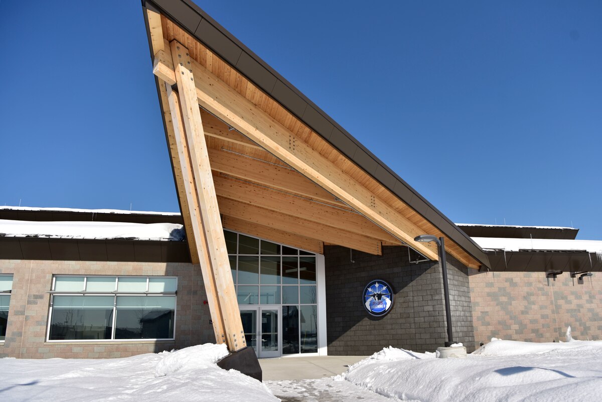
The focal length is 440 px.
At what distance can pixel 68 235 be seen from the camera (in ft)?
46.7

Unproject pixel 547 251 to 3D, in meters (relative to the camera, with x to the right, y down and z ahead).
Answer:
(8.49, 1.74, 15.05)

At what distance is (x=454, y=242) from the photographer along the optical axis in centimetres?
1329

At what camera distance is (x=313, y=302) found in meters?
17.0

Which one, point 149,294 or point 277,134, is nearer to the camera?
point 277,134

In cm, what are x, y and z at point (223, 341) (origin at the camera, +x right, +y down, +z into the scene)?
(-160, 292, 907)

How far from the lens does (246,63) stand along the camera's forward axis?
28.1ft

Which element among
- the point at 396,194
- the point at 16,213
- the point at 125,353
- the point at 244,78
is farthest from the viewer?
the point at 16,213

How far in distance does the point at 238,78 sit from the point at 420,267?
29.4 ft

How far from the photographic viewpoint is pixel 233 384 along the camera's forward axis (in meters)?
6.41

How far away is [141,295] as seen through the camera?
15.0m

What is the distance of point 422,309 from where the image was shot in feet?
46.7

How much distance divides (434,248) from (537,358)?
16.9 feet

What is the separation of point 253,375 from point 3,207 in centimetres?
1773

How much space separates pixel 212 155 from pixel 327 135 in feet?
12.8

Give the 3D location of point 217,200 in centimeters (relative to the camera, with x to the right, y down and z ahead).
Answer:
(-284, -2, 1493)

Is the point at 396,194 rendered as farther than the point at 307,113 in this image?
Yes

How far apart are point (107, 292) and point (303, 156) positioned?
888cm

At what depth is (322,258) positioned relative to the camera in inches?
688

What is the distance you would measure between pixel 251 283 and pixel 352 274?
390 cm

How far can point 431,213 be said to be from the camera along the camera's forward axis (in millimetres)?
12219

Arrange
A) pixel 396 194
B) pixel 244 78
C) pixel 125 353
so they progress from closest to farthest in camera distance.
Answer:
pixel 244 78 < pixel 396 194 < pixel 125 353

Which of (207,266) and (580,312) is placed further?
(580,312)
